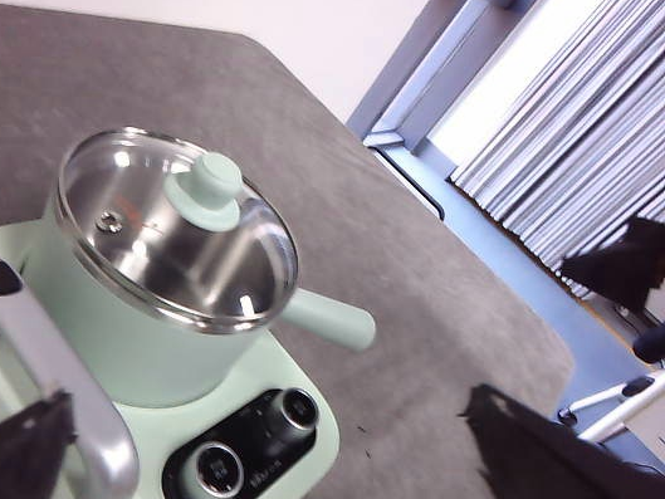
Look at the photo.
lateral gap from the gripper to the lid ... left: 2.2 inches
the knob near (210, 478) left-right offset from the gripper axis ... left: 1.4 inches
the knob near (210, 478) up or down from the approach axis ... down
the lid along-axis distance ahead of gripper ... 8.2 inches
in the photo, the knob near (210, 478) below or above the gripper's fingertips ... below
